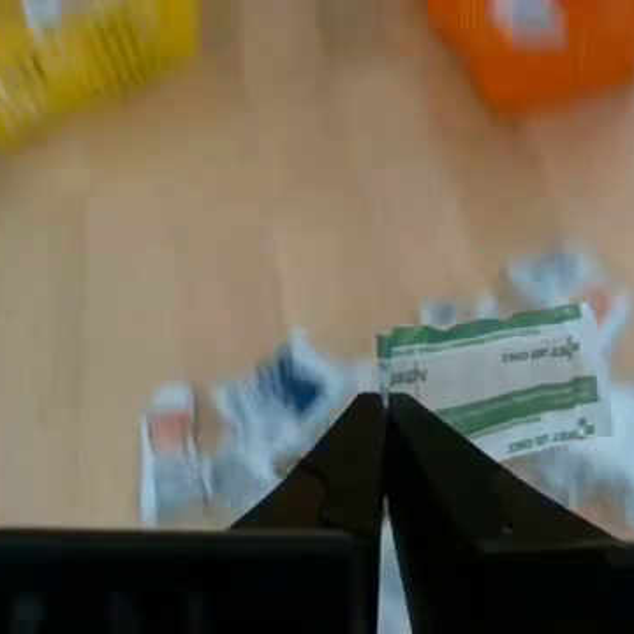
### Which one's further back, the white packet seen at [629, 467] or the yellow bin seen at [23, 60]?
The yellow bin is the farther one.

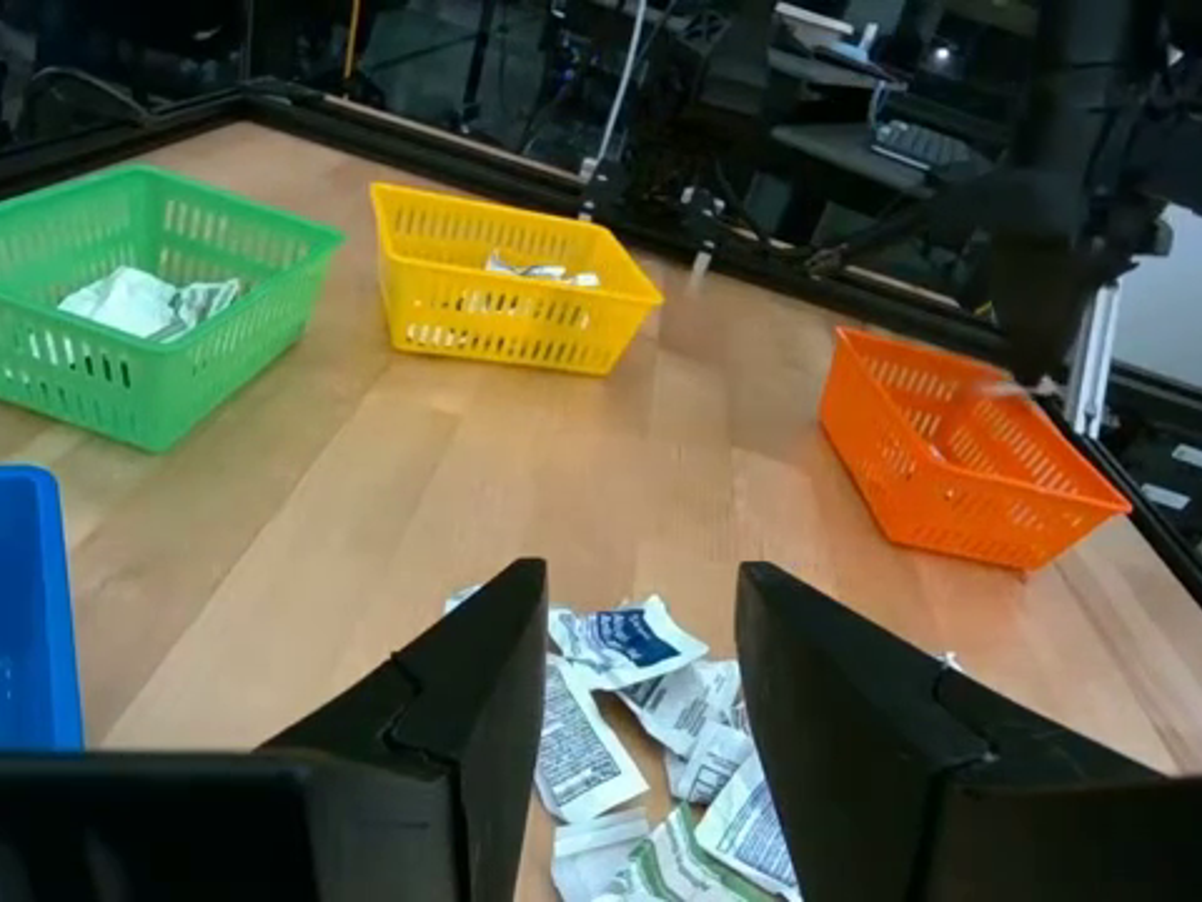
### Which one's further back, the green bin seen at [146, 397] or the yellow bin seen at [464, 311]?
The yellow bin is the farther one.

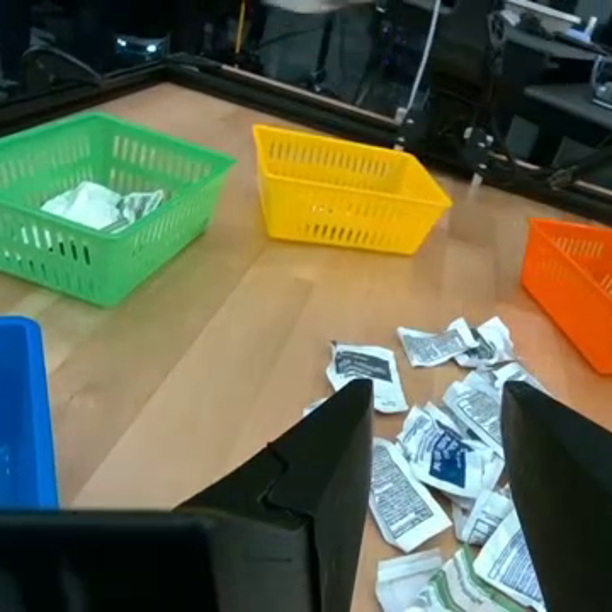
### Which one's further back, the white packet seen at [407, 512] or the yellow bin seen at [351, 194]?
The yellow bin is the farther one.

